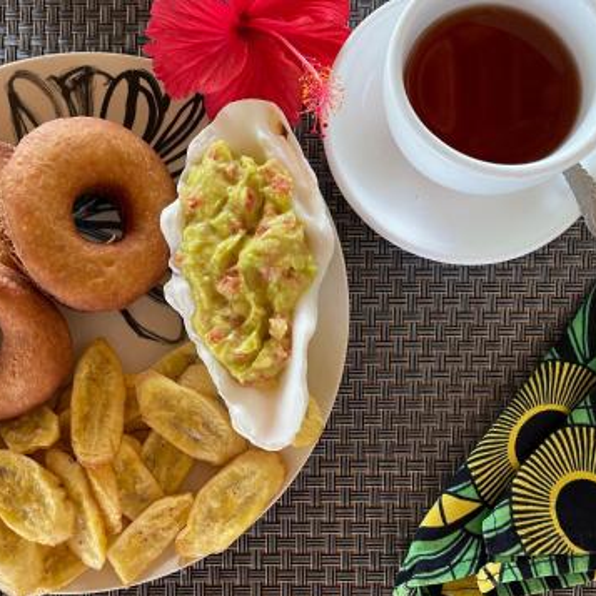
1. If you measured the fried plantain slice at (97,404) with a tape, what would you get along its longest side?
0.064 m
2. Is the white oval dish at (313,211) small enough across to fit a 0.033 m opening?
No
3. Looking at the fried plantain slice at (97,404), how wide is it?
0.025 m
4. Looking at the picture, what's the actual width of the glazed donut at (54,201)?
0.088 m
5. what length is the white oval dish at (313,211)
0.168 m
